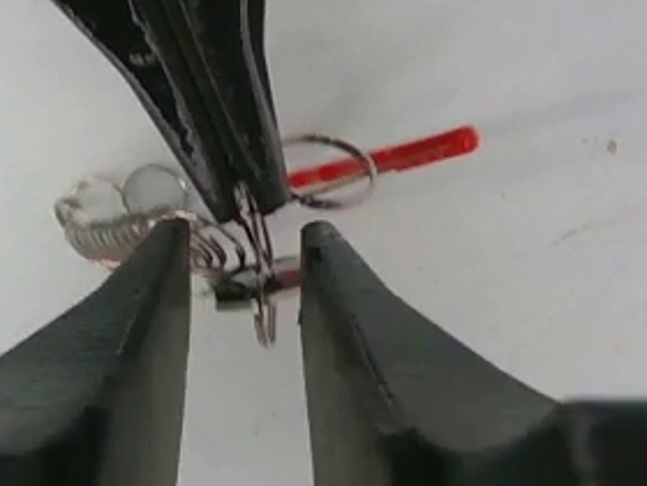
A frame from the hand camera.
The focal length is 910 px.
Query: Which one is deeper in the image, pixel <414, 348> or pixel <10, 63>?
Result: pixel <10, 63>
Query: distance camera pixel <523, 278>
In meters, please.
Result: 0.336
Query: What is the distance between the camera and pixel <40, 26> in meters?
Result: 0.297
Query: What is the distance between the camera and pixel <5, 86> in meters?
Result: 0.296
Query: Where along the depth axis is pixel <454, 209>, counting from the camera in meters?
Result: 0.330
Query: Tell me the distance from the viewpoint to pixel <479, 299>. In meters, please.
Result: 0.333
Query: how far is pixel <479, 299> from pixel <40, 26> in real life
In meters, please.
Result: 0.182
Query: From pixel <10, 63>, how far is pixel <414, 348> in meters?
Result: 0.244
